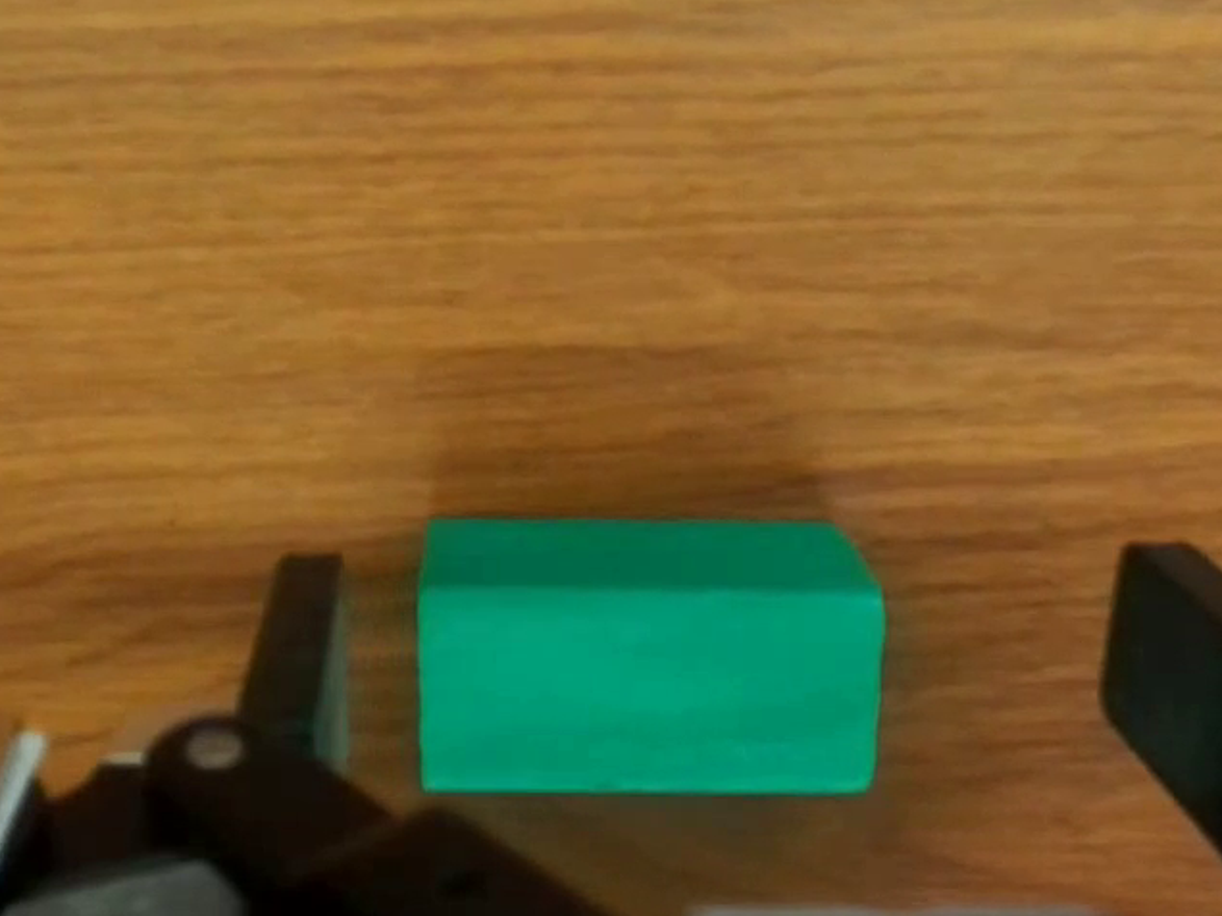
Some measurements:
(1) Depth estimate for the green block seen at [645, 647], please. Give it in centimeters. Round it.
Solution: about 19 cm
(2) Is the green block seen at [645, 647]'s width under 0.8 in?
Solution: nope
